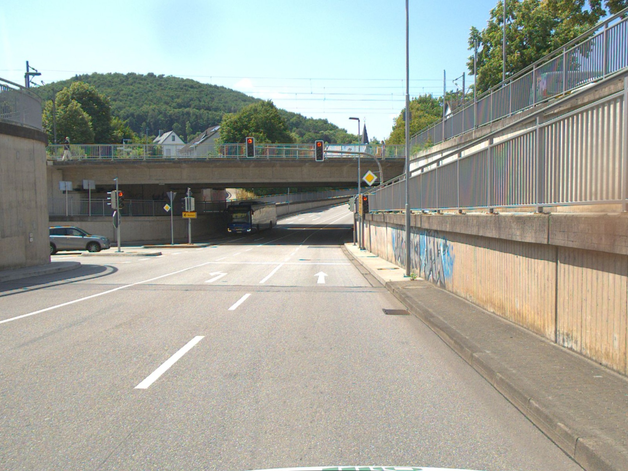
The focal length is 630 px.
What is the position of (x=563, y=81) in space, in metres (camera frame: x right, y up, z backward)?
(6.69, 3.94, -16.74)

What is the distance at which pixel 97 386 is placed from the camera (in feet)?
20.5

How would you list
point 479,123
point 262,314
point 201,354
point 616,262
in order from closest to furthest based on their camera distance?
point 616,262 → point 201,354 → point 262,314 → point 479,123

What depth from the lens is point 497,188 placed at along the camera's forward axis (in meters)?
10.4

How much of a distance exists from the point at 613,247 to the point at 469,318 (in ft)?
13.6

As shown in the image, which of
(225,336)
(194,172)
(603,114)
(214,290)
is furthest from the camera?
(194,172)

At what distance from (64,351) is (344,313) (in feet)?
17.3

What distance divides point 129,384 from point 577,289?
4.89 meters

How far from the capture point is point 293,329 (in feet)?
32.1

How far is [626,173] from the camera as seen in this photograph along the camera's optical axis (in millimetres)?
5990

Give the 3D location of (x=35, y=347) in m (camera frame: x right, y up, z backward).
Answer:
(-3.55, -1.36, -8.24)

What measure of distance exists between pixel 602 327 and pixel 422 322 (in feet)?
14.4

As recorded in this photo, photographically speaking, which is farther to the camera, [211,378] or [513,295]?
[513,295]

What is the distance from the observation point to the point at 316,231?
2745 inches

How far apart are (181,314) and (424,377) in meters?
5.99

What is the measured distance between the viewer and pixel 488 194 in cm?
1095

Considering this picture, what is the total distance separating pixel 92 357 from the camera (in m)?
7.57

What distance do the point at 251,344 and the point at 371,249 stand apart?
27947 millimetres

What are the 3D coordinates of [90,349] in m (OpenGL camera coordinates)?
(-2.80, -1.37, -8.09)

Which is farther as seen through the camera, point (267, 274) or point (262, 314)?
point (267, 274)

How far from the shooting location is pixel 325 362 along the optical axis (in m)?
7.41

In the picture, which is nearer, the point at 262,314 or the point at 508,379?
the point at 508,379

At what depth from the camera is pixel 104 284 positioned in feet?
57.0
